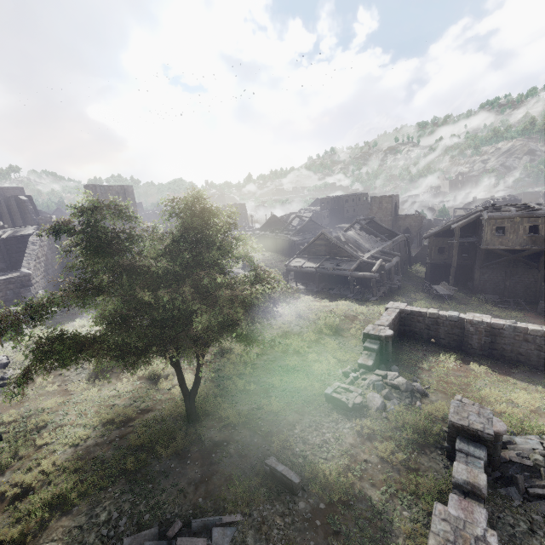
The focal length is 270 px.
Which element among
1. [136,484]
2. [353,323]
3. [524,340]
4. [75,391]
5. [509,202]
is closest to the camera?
[136,484]

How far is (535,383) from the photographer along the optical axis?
48.4 feet

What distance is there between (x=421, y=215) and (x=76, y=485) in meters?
62.9

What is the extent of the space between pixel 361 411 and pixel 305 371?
4.01m

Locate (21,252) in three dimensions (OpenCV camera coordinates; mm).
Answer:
(-28530, -2277, 31000)

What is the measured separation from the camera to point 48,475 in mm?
9320

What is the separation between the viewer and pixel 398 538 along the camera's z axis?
777 centimetres

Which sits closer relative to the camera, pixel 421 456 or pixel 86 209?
pixel 86 209

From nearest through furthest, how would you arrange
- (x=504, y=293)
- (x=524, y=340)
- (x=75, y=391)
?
(x=75, y=391) < (x=524, y=340) < (x=504, y=293)

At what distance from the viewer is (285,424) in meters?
11.8

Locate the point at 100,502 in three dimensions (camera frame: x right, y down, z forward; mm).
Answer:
(-5369, 7172, 8484)

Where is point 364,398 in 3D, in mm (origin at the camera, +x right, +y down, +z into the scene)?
(4599, 6251, 13562)

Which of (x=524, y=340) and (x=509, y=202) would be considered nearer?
(x=524, y=340)

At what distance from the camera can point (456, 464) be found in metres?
8.27

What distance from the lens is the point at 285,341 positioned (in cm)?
1916

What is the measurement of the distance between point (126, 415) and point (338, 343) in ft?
44.0

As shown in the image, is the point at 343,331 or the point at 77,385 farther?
the point at 343,331

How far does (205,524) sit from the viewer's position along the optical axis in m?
7.89

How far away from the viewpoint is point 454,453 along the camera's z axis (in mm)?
10055

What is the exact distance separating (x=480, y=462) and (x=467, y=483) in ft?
5.25

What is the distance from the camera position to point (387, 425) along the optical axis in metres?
11.9

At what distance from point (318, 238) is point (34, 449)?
28983 millimetres

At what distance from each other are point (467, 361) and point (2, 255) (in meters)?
44.6
